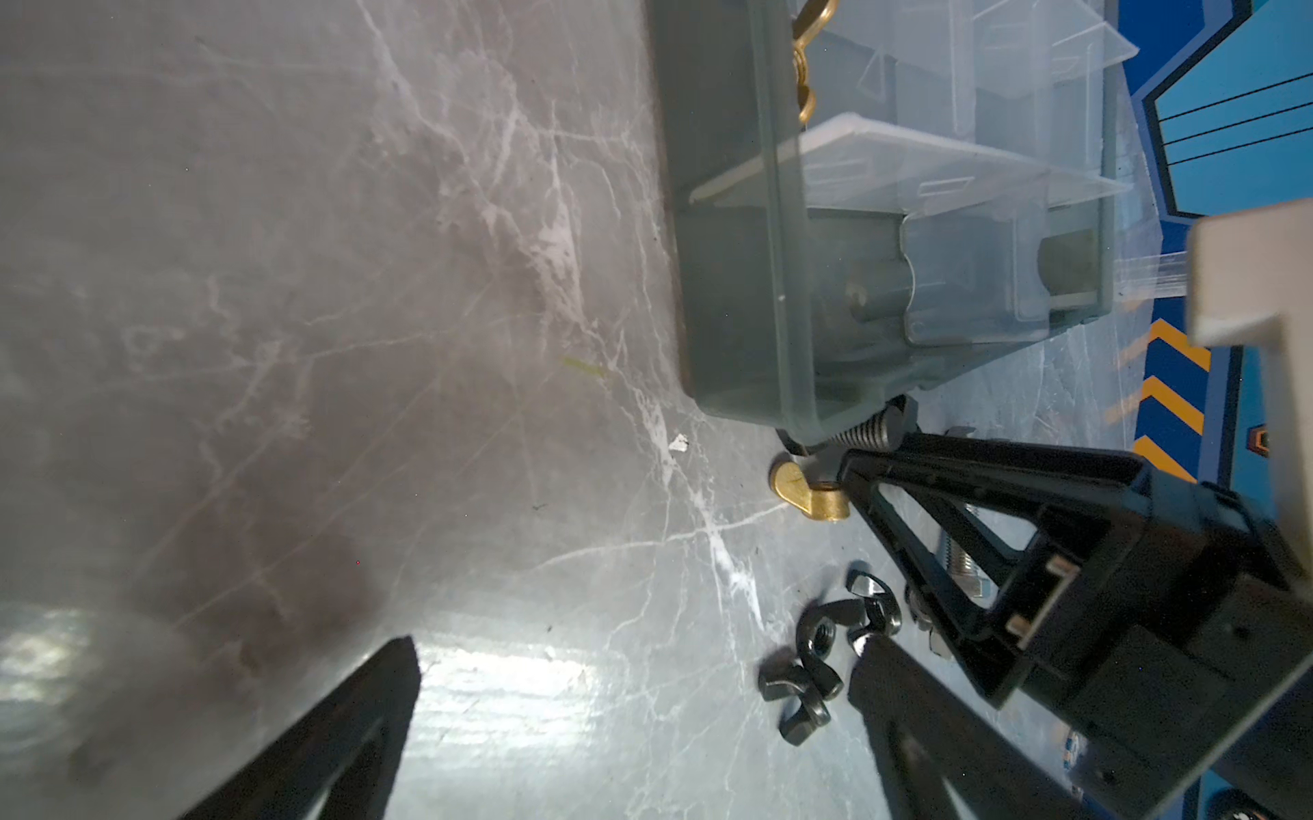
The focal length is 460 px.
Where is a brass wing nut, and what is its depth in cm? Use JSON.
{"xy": [823, 502], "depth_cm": 18.1}
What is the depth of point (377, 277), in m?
0.10
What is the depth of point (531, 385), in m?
0.12
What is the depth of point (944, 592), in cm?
15.1
